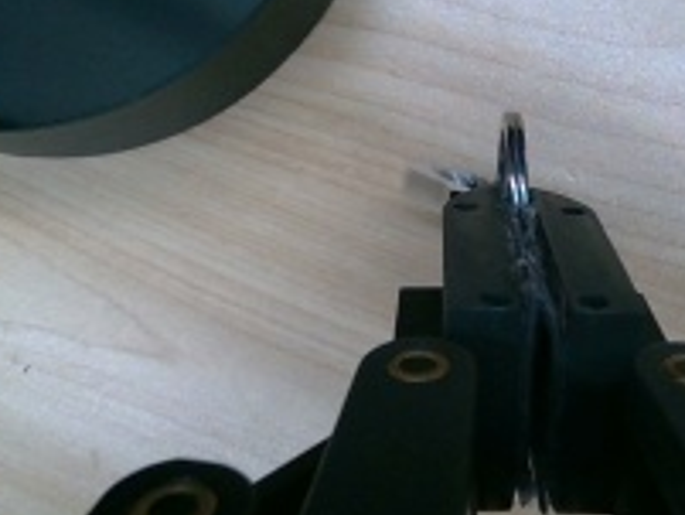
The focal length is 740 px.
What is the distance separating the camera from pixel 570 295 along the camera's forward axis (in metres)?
0.079

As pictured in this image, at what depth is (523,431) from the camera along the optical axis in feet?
0.266

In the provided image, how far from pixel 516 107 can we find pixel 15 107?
0.397ft

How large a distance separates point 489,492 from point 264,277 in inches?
4.21

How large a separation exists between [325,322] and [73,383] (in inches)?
2.41

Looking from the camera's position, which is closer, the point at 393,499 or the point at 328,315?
the point at 393,499

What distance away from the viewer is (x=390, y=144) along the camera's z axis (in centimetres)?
17.7

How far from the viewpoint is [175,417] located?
0.182m

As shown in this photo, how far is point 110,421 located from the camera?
0.604 ft

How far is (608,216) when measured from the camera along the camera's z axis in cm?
16.7

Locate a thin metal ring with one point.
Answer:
[512, 158]

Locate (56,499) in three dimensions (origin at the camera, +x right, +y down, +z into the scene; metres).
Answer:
(-0.065, 0.056, 0.185)

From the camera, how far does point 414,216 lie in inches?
6.88

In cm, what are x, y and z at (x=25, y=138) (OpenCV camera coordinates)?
(-6.5, -2.5, 16.5)

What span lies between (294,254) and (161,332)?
0.036m

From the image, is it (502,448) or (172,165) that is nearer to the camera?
(502,448)

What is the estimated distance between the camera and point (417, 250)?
174 millimetres

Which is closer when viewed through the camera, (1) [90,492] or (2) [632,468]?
(2) [632,468]
